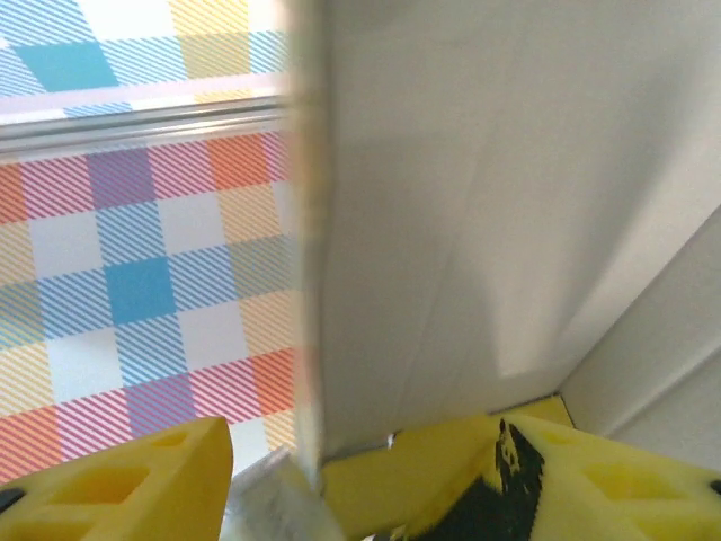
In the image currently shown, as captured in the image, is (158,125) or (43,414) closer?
(43,414)

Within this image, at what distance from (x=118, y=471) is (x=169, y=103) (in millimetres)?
686

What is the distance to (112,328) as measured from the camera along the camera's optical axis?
2.036 ft

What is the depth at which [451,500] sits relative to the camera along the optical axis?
0.168 meters

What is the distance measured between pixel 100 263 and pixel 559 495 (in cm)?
69.3

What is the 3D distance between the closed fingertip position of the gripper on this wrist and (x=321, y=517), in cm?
7.0

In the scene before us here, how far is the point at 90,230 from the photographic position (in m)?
0.637

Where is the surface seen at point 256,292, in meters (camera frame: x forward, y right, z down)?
(0.669, -0.149, 0.031)

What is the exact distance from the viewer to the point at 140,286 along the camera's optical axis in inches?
25.09

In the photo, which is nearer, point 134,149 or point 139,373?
point 139,373

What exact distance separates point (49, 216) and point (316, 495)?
0.659 meters

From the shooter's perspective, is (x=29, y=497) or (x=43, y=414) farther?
(x=43, y=414)

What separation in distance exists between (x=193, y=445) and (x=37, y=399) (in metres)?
0.662

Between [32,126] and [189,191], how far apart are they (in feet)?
0.736

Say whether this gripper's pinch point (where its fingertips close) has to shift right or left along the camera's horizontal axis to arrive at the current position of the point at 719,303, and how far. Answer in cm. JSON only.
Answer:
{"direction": "right", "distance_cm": 11.6}

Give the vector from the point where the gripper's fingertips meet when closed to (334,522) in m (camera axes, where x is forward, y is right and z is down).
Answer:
(0.056, -0.009, 0.050)

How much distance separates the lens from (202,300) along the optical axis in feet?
2.138

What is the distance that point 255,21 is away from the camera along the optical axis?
0.532 meters

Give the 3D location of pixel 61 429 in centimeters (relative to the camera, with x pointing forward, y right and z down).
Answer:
(58.6, -39.3, 21.1)

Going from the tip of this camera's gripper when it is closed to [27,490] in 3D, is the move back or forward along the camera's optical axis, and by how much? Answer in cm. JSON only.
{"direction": "back", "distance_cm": 2.9}

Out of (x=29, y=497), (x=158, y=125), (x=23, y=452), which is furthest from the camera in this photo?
(x=158, y=125)

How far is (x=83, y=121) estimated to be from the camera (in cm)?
63.3

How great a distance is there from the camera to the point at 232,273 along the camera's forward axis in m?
0.667

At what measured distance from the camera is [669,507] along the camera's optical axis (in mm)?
58

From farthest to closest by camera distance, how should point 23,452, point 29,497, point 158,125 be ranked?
point 158,125 > point 23,452 > point 29,497

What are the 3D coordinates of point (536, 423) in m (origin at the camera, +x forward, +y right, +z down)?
(0.084, 0.035, 0.029)

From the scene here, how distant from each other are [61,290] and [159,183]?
8.05 inches
